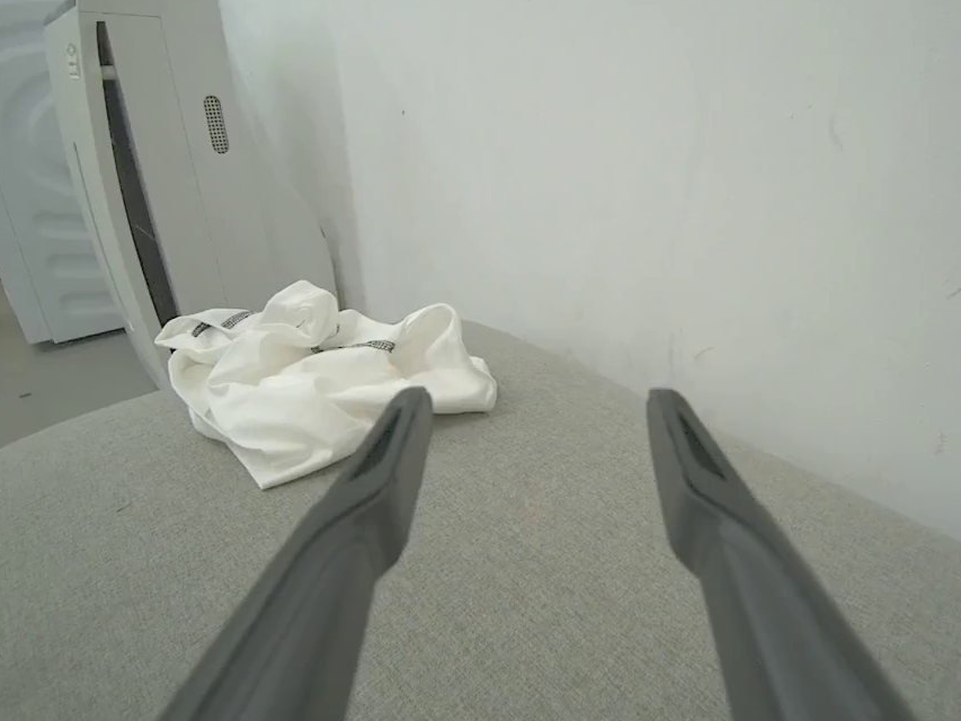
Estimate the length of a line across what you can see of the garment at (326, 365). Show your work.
Actual span ~ 19.6 cm
Endpoints: (189, 414), (459, 319)
Span in pixels = sqrt((459 - 189)**2 + (414 - 319)**2) = 286 px
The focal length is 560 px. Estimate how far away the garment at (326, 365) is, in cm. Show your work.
Depth = focal length * actual span / span in pixels = 560 * 19.6 / 286 = 38.4 cm
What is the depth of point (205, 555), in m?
0.30
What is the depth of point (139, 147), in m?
0.80
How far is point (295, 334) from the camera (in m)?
0.43
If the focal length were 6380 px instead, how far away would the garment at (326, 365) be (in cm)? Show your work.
Depth = focal length * actual span / span in pixels = 6380 * 19.6 / 286 = 437.2 cm
